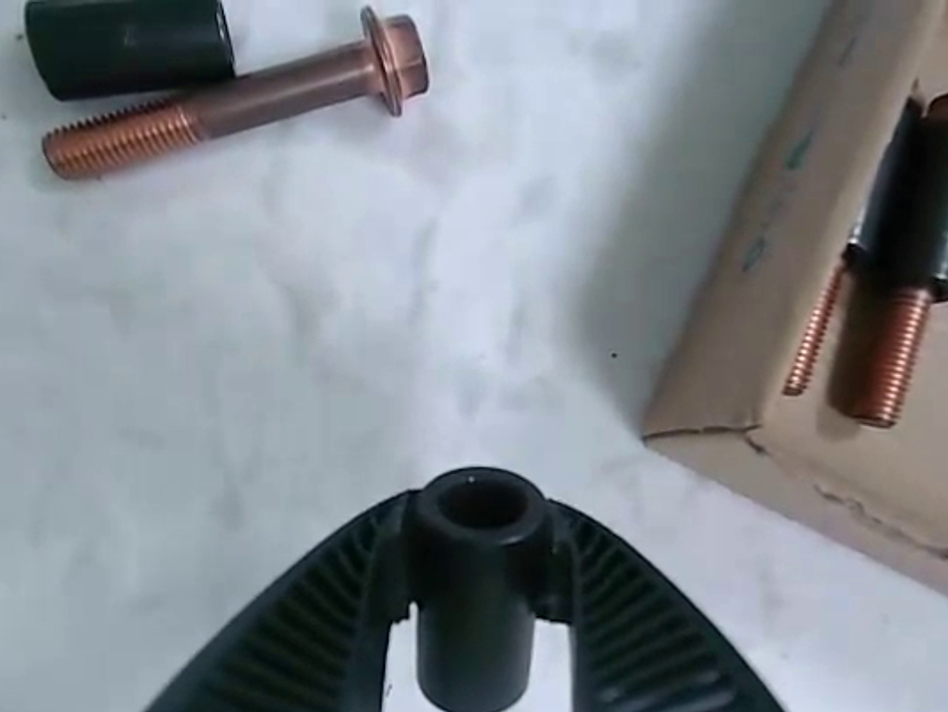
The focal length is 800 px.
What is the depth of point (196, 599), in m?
0.15
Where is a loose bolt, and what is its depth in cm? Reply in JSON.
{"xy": [233, 107], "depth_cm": 15.0}
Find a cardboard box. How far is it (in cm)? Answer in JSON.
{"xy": [739, 267], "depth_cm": 15.5}
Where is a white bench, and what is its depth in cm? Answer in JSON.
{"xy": [297, 356], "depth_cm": 15.8}
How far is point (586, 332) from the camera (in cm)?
16.7
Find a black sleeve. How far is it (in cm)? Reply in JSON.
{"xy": [474, 622], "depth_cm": 12.2}
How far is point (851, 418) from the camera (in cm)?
17.1
